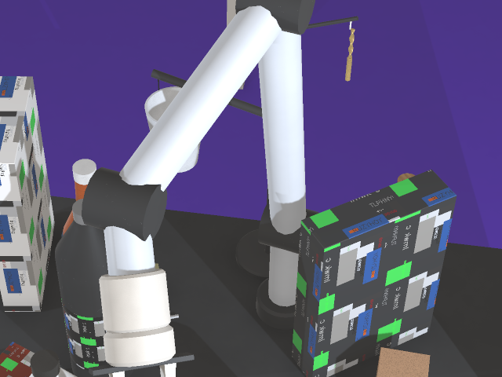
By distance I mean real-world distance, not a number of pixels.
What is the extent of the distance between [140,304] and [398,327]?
558 mm

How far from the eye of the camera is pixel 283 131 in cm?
131.3

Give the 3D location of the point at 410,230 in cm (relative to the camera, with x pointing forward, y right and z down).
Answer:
(143.3, 20.3, 5.3)

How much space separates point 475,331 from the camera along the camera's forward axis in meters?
1.629

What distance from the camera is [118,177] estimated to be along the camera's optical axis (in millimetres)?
1139

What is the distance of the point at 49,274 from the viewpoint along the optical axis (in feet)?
5.551

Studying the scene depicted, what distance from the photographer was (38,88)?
3436 millimetres

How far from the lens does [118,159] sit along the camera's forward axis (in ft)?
10.539

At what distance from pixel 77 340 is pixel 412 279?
1.487ft

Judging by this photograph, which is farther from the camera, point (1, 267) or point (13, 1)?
point (13, 1)

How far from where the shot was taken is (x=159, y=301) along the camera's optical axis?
1.135 m

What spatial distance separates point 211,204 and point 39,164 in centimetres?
148.2

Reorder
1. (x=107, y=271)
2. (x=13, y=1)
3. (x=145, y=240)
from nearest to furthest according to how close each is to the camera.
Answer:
(x=145, y=240), (x=107, y=271), (x=13, y=1)

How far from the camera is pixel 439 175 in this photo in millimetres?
3189

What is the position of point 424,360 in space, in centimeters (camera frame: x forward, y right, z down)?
(148.8, 23.0, 22.7)

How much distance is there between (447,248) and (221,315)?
1.228 feet

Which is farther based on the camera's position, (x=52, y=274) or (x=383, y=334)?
(x=52, y=274)
